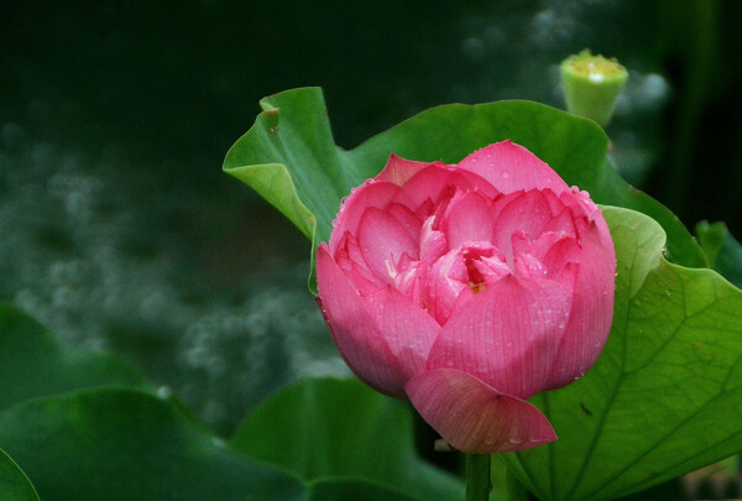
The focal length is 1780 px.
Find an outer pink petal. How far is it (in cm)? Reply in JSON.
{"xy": [588, 306], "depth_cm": 80.4}
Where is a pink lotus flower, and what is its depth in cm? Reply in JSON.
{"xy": [470, 290], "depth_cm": 80.7}
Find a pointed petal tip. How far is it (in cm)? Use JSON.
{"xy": [476, 413], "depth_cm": 80.0}
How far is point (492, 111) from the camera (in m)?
1.098
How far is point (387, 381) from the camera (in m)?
0.823
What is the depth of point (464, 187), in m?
0.908
